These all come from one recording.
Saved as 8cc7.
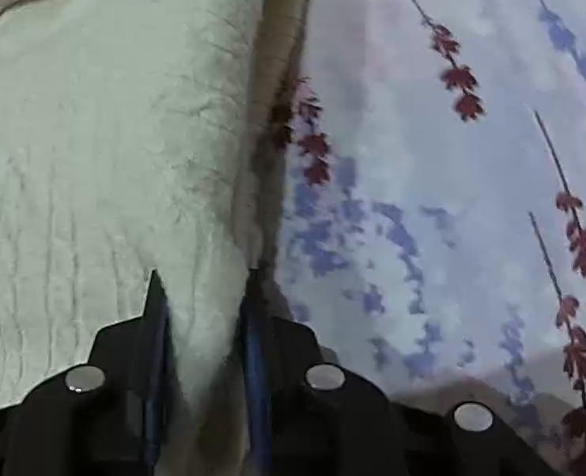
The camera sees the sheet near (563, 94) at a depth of 11.7 centimeters.
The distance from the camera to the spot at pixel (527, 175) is 11.7 centimeters.
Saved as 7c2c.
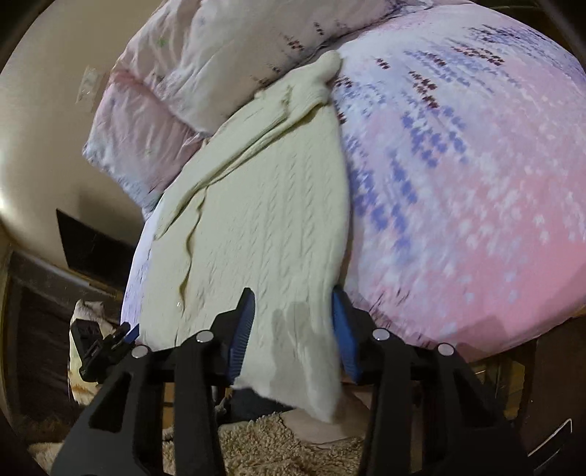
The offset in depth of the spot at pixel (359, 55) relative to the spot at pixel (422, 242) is 11.7 centimeters.
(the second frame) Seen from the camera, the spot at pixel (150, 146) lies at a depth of 49.7 centimeters.
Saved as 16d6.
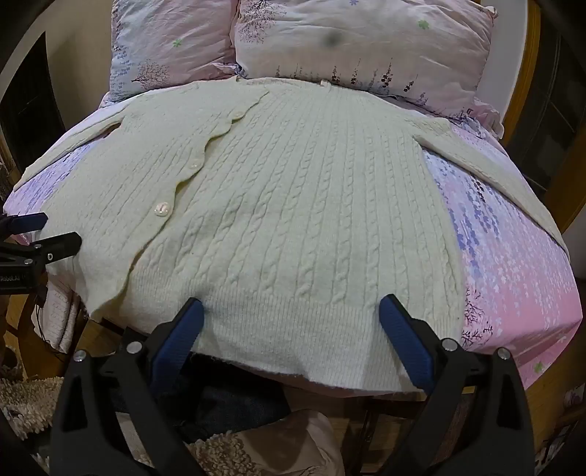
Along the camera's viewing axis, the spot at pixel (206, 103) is 28.2 centimeters out.
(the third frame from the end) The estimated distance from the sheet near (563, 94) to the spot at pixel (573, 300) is 5.6 centimeters.
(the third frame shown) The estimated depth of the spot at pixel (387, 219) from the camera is 15.2 centimeters.
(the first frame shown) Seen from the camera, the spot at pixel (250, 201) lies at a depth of 14.6 centimeters.
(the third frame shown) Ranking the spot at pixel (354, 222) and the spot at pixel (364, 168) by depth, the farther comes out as the spot at pixel (364, 168).
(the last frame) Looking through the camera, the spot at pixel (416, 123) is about 28.1 centimeters away.
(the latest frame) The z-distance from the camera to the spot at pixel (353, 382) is 9.4 centimeters.
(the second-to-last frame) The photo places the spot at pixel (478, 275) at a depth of 7.9 centimeters.
